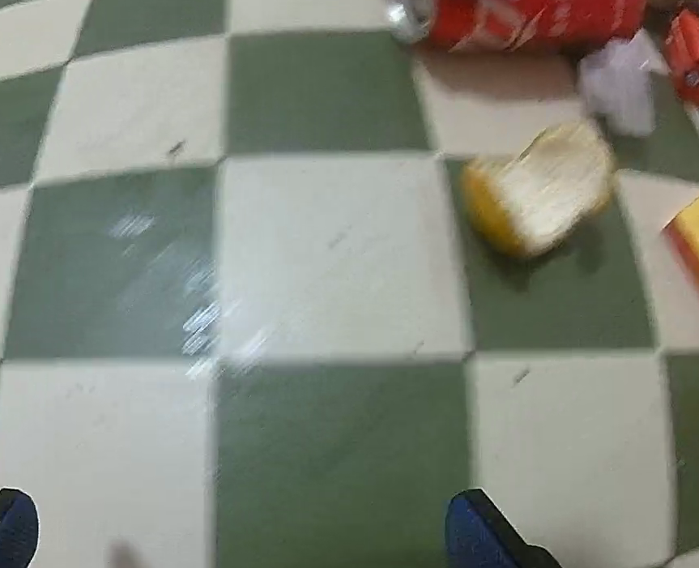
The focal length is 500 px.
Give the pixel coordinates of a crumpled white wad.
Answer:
[620,83]

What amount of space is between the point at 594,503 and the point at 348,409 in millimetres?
89

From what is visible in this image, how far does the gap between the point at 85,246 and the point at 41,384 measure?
0.052m

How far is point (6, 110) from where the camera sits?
0.186 m

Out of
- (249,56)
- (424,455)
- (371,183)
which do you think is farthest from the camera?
(249,56)

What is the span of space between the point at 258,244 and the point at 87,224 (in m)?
0.066

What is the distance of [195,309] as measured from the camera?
0.505 feet

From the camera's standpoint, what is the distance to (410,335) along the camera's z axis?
15.5 cm

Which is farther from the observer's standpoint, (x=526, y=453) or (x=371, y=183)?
(x=371, y=183)

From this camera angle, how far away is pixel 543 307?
161 mm

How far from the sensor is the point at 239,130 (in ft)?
0.597

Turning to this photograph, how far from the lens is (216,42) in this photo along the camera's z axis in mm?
203

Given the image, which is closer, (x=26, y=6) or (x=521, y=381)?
(x=521, y=381)

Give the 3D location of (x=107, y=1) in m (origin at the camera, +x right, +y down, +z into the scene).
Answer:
(-0.121, -0.161, 0.218)

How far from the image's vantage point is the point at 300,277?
0.160 metres

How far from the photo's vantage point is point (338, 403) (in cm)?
14.6

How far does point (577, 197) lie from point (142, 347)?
0.151 metres

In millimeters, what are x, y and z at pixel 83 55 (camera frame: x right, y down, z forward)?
(-122, -117, 200)
